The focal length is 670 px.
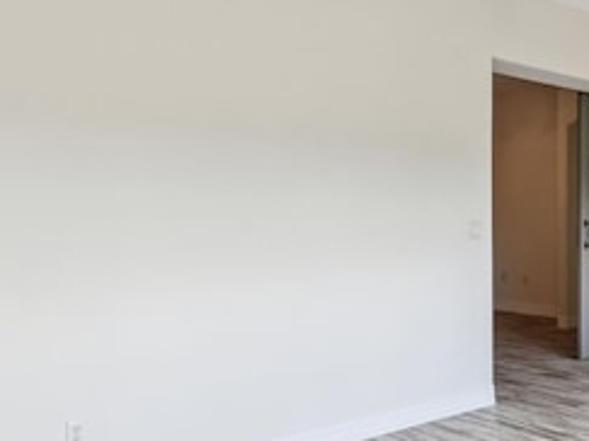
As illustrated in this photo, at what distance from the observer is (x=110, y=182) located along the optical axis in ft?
9.86

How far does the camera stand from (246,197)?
3.42 m

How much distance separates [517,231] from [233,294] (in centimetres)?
626

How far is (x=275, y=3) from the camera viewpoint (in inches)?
139

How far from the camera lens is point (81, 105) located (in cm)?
293

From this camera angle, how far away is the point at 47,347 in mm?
2852

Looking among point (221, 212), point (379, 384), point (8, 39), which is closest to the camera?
point (8, 39)

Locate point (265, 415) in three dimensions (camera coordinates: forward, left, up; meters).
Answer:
(3.51, 0.14, -1.01)

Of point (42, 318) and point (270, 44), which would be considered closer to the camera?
point (42, 318)

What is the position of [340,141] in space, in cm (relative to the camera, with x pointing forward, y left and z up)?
(379, -27, 44)

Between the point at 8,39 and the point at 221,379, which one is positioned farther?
the point at 221,379

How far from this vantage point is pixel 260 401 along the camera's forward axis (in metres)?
3.49

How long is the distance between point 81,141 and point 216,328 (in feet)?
3.58

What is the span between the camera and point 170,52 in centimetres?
318

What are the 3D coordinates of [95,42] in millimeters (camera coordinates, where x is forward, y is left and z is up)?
(2978, 856, 774)

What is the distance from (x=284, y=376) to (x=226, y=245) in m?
0.79

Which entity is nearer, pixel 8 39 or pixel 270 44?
pixel 8 39

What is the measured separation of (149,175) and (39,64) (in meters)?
0.65

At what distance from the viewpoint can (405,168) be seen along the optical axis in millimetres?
4113

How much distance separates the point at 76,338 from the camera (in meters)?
2.92

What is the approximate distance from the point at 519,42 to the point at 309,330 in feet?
8.71

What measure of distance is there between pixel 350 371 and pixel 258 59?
1810 millimetres

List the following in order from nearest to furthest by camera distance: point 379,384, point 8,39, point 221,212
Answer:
point 8,39 < point 221,212 < point 379,384
